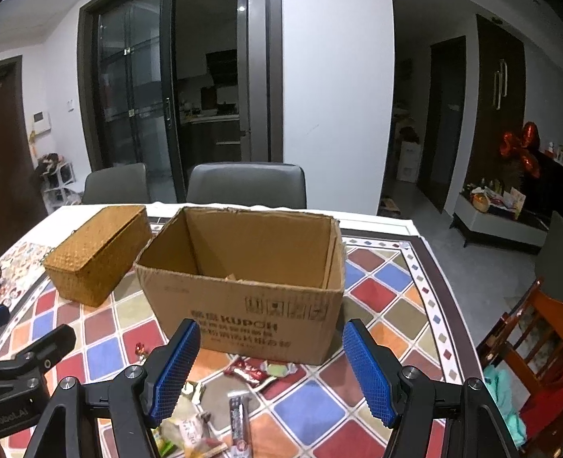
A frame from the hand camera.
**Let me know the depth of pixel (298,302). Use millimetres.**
224 millimetres

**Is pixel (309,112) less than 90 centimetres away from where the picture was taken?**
no

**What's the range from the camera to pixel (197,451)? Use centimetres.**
16.9 centimetres

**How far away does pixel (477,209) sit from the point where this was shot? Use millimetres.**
1646 millimetres

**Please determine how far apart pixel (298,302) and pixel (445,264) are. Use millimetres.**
1900 millimetres

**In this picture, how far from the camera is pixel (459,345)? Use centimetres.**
29.4 centimetres

